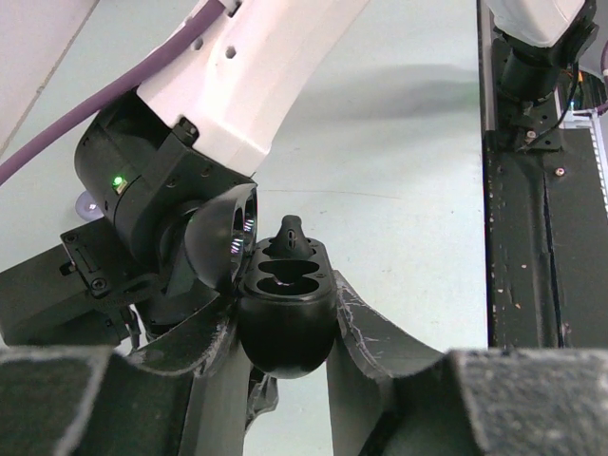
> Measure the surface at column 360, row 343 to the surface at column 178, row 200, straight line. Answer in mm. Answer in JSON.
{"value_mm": 133}
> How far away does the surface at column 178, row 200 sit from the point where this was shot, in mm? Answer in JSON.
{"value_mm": 189}
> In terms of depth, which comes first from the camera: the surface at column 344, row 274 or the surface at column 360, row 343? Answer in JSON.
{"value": "surface at column 360, row 343"}
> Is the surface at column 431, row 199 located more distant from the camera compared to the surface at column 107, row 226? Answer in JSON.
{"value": true}
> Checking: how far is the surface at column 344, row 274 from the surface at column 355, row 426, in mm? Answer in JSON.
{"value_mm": 383}
